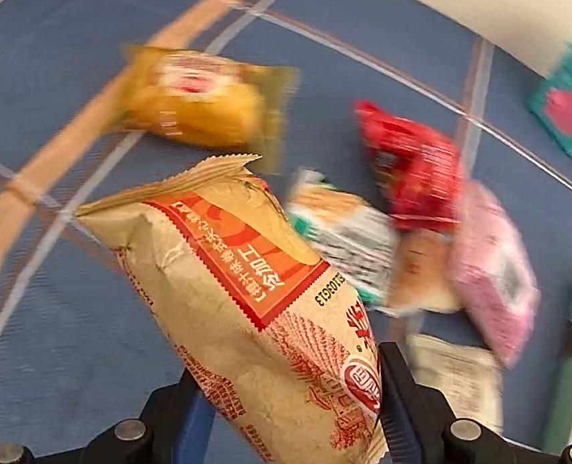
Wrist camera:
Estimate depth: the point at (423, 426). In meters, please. Somewhere near 0.076 meters.
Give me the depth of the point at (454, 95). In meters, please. Close to 0.311 meters.
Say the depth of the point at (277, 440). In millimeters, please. Roughly 87 millimeters.
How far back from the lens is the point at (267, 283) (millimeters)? Its depth is about 88 millimeters.
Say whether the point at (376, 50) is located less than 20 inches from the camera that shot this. Yes
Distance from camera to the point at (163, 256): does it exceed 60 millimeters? Yes
